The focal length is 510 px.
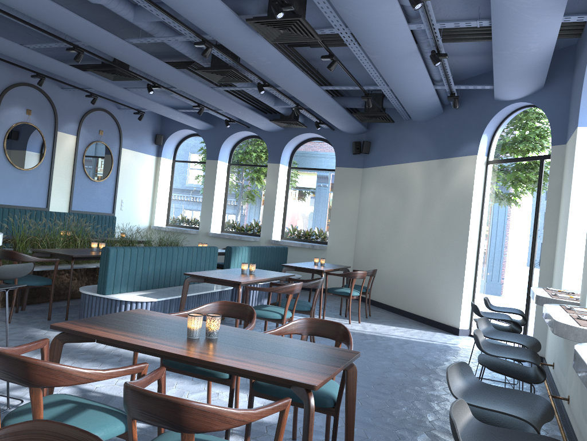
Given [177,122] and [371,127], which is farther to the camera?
[177,122]

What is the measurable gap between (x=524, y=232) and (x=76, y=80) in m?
7.30

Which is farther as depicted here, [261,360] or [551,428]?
[551,428]

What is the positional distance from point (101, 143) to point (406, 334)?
7438mm

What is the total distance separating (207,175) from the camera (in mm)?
11973

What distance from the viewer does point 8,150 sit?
8.78m

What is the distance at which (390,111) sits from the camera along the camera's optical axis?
9.82m

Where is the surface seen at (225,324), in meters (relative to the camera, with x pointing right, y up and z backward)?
(-0.88, -1.35, -6.59)

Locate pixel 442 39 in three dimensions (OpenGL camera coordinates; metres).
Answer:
(1.83, 2.21, -6.24)

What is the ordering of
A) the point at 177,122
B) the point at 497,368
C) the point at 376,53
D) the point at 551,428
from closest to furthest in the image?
the point at 497,368 < the point at 551,428 < the point at 376,53 < the point at 177,122

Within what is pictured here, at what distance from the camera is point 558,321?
2841 millimetres

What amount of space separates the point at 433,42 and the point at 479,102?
2464 millimetres

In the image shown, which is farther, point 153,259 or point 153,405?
point 153,259

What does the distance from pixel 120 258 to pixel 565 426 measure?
4396mm

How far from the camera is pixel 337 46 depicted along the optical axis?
267 inches

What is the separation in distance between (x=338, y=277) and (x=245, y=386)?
6554 millimetres

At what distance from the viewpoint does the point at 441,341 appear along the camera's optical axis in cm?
692

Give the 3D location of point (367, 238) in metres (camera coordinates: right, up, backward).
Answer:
(1.47, -0.35, -10.14)

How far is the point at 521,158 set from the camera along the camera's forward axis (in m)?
6.99

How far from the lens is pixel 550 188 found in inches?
247

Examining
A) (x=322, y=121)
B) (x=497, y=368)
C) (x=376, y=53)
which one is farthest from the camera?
(x=322, y=121)

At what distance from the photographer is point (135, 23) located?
608 centimetres

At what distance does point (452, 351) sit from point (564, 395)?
2.14 metres
